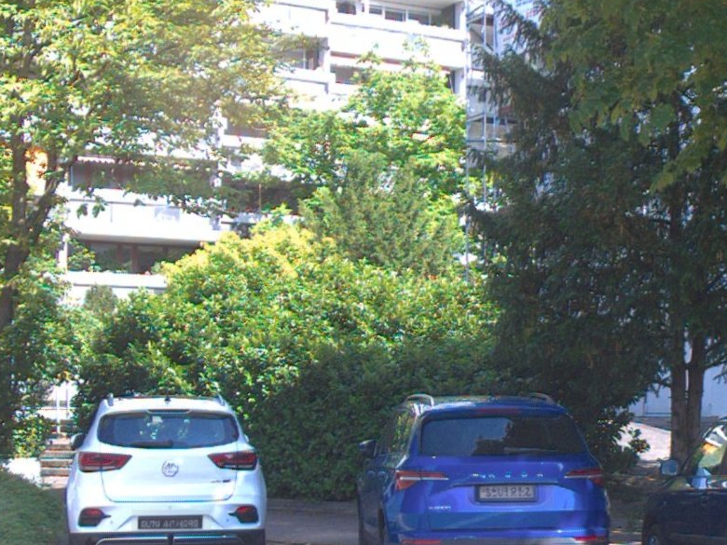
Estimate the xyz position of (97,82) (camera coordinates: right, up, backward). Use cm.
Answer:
(-317, 216, -1847)

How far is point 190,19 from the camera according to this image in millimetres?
18495

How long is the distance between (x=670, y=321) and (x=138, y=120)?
6.61 meters

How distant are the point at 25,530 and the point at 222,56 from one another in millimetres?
6166

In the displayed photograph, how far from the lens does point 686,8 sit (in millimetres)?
12201

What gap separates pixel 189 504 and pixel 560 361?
731 centimetres

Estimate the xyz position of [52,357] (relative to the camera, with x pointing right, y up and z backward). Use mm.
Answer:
(-5188, -1366, -25599)

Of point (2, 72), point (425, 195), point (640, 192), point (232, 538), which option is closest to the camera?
point (232, 538)

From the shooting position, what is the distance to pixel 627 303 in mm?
16435

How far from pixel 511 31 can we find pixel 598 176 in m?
2.49

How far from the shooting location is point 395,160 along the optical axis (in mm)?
52945

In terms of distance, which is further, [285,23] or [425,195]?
[425,195]

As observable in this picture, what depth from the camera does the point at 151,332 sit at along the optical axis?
22820 millimetres

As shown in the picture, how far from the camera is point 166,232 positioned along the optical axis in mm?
53460

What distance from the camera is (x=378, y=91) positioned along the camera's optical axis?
53.0 m

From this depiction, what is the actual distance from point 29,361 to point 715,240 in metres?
13.4

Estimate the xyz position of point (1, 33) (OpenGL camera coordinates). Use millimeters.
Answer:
(-4150, 2614, -17893)

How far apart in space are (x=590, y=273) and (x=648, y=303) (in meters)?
0.72

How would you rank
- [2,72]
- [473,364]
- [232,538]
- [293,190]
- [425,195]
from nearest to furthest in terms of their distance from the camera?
[232,538] → [2,72] → [473,364] → [425,195] → [293,190]

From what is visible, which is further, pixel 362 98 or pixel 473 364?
pixel 362 98

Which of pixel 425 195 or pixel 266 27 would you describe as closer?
pixel 266 27

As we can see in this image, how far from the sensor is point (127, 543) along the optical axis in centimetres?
1319

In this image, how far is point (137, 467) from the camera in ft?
43.2
